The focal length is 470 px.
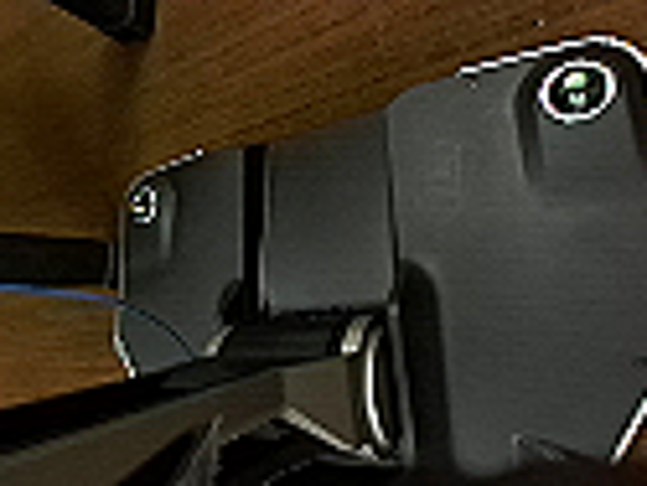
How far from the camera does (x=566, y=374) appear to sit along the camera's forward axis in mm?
413

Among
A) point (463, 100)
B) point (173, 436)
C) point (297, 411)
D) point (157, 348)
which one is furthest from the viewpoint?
point (157, 348)

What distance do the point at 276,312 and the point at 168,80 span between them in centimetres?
61.3

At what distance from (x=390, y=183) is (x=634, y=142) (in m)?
0.212

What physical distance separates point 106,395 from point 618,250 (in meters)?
0.410

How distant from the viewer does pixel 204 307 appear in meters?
0.588

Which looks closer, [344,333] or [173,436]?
[173,436]

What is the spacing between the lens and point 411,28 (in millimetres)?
711

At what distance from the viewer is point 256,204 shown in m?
0.603

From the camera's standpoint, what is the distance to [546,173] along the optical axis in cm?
44.0

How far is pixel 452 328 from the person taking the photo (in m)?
0.446

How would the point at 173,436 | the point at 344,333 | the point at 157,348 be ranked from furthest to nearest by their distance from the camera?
the point at 157,348 > the point at 344,333 > the point at 173,436

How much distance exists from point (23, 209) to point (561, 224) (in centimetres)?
116.2

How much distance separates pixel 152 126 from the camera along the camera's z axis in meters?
0.949

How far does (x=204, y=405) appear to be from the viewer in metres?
0.253

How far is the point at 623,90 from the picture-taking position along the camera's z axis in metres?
0.421

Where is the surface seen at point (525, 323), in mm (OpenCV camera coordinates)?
(179, 72, 429)

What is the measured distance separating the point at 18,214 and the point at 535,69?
116.1 centimetres

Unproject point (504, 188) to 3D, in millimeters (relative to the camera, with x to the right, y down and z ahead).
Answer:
(170, -51, 453)

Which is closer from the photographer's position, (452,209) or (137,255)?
(452,209)

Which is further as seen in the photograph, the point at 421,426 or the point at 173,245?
the point at 173,245

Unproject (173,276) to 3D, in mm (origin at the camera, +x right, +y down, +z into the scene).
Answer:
(-204, 46, 624)

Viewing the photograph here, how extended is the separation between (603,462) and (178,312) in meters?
0.480
